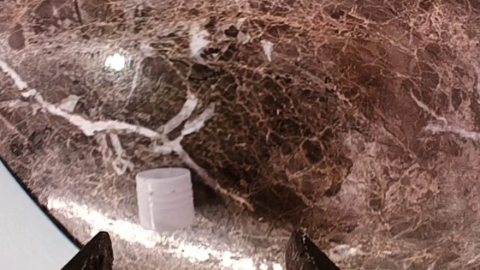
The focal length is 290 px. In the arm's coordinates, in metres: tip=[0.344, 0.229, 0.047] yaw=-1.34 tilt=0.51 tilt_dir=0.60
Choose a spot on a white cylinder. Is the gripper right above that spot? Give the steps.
White cylinder: at (165, 189)
Spot straight below the gripper: (214, 213)
Offset right in the image: about -0.016 m
Offset up in the image: about 0.017 m
Image right, in the arm's axes = (cos(yaw), sin(yaw)) = (cos(-1.34), sin(-1.34)) = (0.229, -0.973)
Image up, in the arm's axes = (-sin(yaw), cos(yaw)) = (0.973, 0.229)
Move = offset right * image right + offset up * image up = -0.016 * (0.229, -0.973) + 0.017 * (0.973, 0.229) = (0.013, 0.019) m
Target = tip + move = (0.344, 0.229) + (0.013, 0.019) = (0.357, 0.248) m
Length of the move = sqrt(0.013^2 + 0.019^2) = 0.023 m
Lined up (within 0.02 m)? 0.023 >= 0.02, so no
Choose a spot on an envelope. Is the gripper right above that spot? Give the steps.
Envelope: at (7, 247)
Spot straight below the gripper: (214, 213)
Offset right in the image: about -0.145 m
Offset up in the image: about -0.050 m
Image right, in the arm's axes = (cos(yaw), sin(yaw)) = (cos(-1.34), sin(-1.34)) = (0.229, -0.973)
Image up, in the arm's axes = (-sin(yaw), cos(yaw)) = (0.973, 0.229)
Move = offset right * image right + offset up * image up = -0.145 * (0.229, -0.973) + (-0.050) * (0.973, 0.229) = (-0.082, 0.130) m
Target = tip + move = (0.344, 0.229) + (-0.082, 0.130) = (0.262, 0.359) m
Length of the move = sqrt((-0.082)^2 + 0.130^2) = 0.154 m
Lined up (within 0.02 m)? 0.154 >= 0.02, so no
